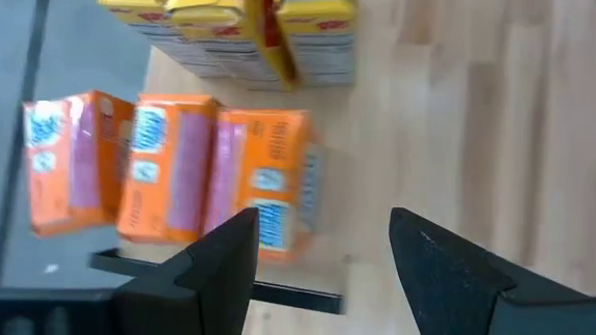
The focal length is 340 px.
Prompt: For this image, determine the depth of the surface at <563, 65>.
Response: 15.0 inches

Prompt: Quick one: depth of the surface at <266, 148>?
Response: 6.2 inches

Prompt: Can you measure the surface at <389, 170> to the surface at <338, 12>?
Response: 10.8 inches

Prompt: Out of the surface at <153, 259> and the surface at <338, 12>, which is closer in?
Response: the surface at <338, 12>

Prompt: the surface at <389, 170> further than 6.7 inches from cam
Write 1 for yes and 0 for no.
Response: 1

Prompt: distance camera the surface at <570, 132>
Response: 14.7 inches

